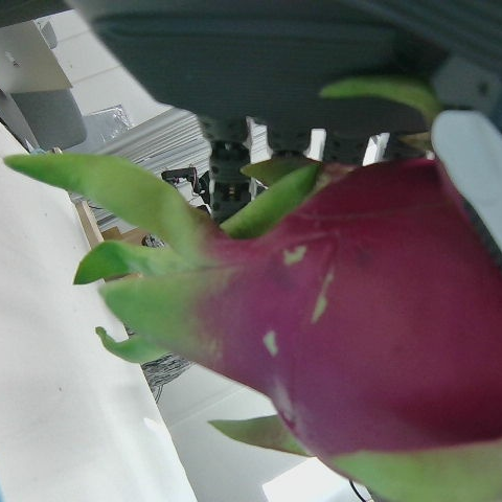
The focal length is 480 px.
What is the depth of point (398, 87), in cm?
8.2
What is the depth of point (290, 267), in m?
0.10
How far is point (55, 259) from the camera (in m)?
0.95
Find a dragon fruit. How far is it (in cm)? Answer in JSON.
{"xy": [348, 297], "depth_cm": 9.2}
